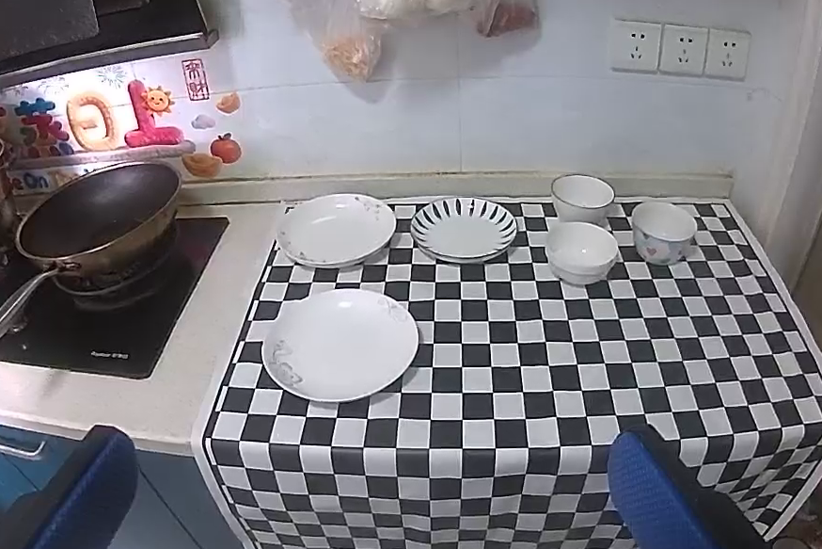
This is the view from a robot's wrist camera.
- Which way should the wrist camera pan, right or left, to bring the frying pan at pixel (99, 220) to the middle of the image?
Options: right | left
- left
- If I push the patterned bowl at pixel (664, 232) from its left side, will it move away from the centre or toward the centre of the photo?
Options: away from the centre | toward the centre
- away from the centre
